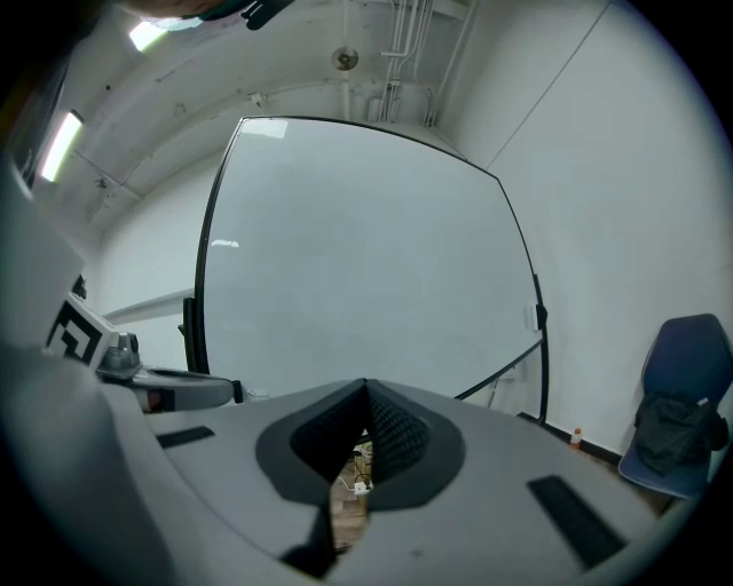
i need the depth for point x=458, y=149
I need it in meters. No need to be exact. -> 1.31 m
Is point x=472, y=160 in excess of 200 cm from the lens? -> no
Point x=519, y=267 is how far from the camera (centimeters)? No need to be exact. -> 62 cm
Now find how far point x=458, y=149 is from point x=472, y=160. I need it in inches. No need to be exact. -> 10 in
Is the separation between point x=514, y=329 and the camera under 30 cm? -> no
